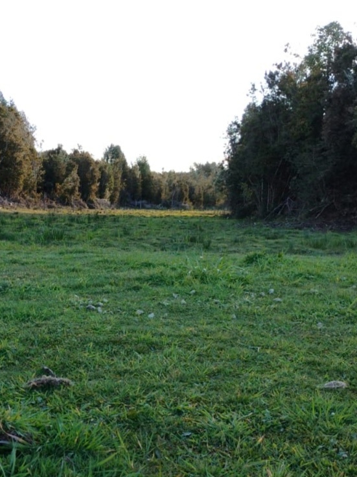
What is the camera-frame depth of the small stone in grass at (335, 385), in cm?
277.3
